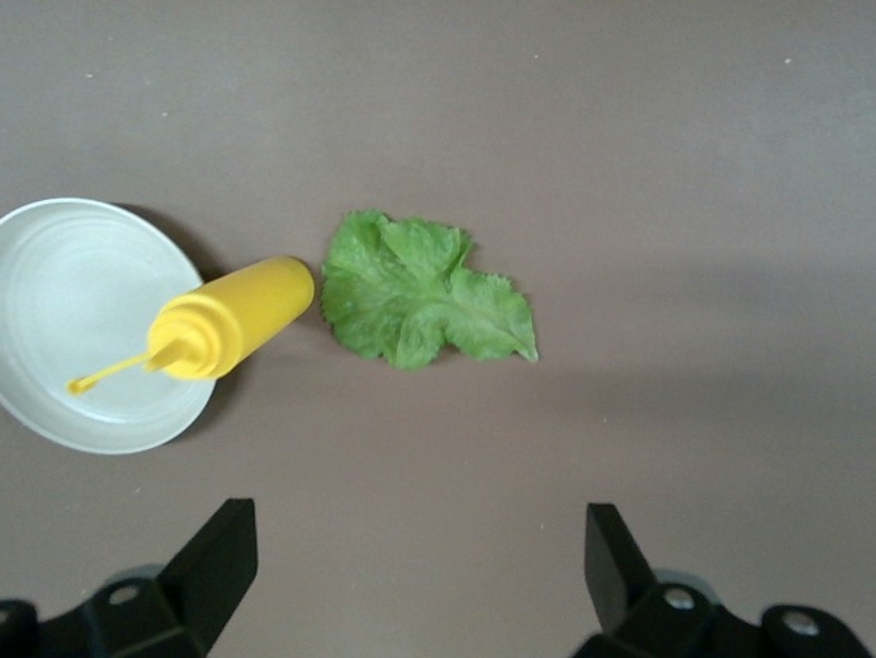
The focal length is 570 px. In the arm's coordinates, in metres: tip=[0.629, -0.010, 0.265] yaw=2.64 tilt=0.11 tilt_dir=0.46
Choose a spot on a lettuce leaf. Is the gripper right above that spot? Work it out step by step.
Lettuce leaf: pixel (423, 293)
Going straight down, the gripper lands at: (465, 321)
Error right in the image: about -0.031 m
Error up in the image: about 0.019 m
Image right, in the arm's axes = (cos(yaw), sin(yaw)) = (cos(2.64), sin(2.64)) = (-0.877, 0.481)
Image up, in the arm's axes = (-sin(yaw), cos(yaw)) = (-0.481, -0.877)
Move = error right * image right + error up * image up = -0.031 * (-0.877, 0.481) + 0.019 * (-0.481, -0.877) = (0.018, -0.032) m
New position = tip + move = (0.629, -0.010) + (0.018, -0.032) = (0.647, -0.042) m
Distance to move = sqrt(0.018^2 + (-0.032)^2) = 0.037 m
Lined up (within 0.02 m)? 0.037 >= 0.02, so no
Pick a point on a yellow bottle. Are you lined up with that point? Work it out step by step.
Yellow bottle: pixel (232, 318)
Going straight down, the gripper lands at: (465, 321)
Error right in the image: about -0.116 m
Error up in the image: about 0.029 m
Image right, in the arm's axes = (cos(yaw), sin(yaw)) = (cos(2.64), sin(2.64)) = (-0.877, 0.481)
Image up, in the arm's axes = (-sin(yaw), cos(yaw)) = (-0.481, -0.877)
Move = error right * image right + error up * image up = -0.116 * (-0.877, 0.481) + 0.029 * (-0.481, -0.877) = (0.088, -0.081) m
New position = tip + move = (0.629, -0.010) + (0.088, -0.081) = (0.717, -0.091) m
Distance to move = sqrt(0.088^2 + (-0.081)^2) = 0.120 m
Lined up (within 0.02 m)? 0.120 >= 0.02, so no
